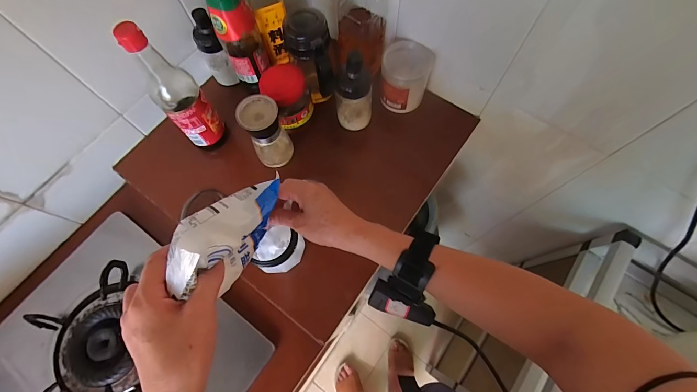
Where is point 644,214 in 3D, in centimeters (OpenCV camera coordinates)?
(51.9, 3.2, 55.9)

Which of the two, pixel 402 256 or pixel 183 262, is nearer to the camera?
pixel 183 262

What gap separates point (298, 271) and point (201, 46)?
456mm

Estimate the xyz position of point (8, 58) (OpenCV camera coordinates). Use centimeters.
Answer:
(-43.2, -17.4, 40.5)

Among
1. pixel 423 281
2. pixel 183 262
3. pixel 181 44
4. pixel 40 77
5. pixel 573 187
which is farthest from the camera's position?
pixel 573 187

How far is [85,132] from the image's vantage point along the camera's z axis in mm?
527

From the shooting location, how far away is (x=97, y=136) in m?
0.543

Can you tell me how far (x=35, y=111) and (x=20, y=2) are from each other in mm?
139

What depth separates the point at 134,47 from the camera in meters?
0.395

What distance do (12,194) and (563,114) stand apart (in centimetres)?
99.4

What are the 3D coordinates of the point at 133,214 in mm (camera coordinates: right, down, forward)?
(-414, 35, 615)

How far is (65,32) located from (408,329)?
4.128 feet

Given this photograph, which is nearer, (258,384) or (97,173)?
(258,384)

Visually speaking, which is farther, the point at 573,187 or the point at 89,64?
the point at 573,187

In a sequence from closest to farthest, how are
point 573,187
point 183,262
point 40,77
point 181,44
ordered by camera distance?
point 183,262 → point 40,77 → point 181,44 → point 573,187

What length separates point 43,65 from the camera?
1.435 feet

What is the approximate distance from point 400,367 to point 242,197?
1082 mm

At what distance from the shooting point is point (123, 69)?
0.552m

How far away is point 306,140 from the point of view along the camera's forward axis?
680mm

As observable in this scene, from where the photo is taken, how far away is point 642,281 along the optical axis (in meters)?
0.629

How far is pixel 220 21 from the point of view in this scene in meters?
0.488

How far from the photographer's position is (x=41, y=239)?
0.572m

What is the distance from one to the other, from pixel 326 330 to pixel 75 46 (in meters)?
0.578
